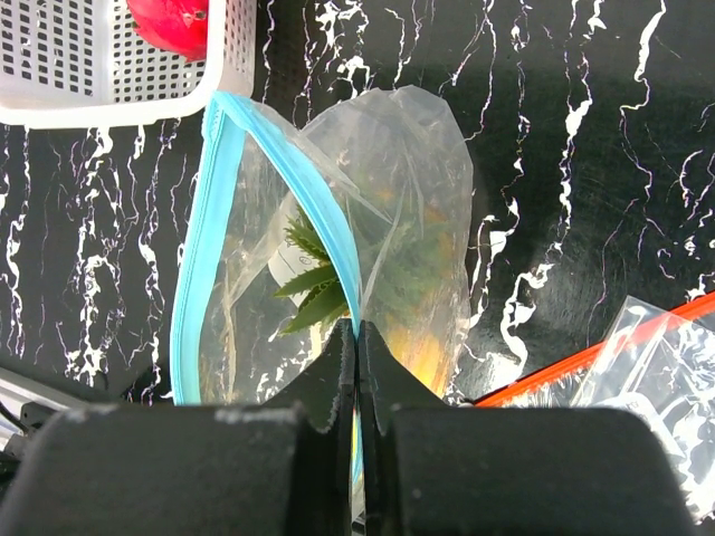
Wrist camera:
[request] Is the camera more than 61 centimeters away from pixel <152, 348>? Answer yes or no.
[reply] No.
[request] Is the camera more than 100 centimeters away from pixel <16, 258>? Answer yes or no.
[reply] No.
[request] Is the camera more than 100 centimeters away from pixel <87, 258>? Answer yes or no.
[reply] No.
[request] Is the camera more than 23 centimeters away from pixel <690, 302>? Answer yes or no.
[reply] Yes.
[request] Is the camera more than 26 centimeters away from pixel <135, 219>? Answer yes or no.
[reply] Yes.
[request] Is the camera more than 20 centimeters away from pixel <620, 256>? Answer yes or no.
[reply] Yes.
